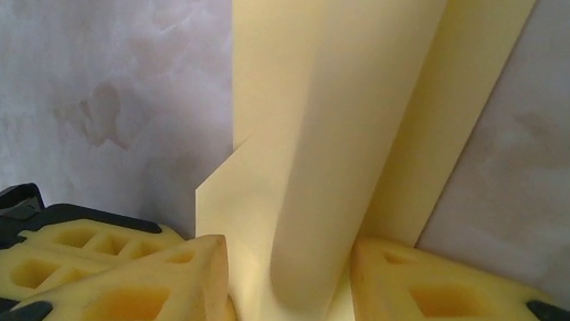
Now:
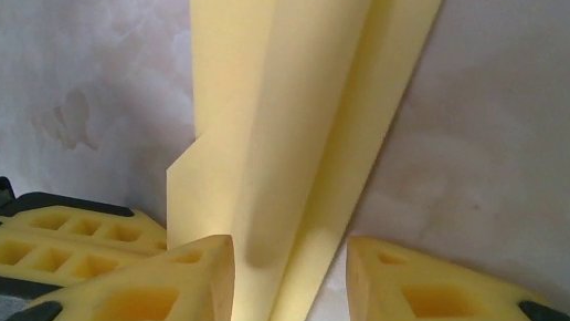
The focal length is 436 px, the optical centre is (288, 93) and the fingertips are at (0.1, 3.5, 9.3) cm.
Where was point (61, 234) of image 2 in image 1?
[86, 252]
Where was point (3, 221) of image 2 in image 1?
[28, 237]
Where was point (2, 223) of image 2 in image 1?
[26, 238]
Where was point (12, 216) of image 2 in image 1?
[37, 230]
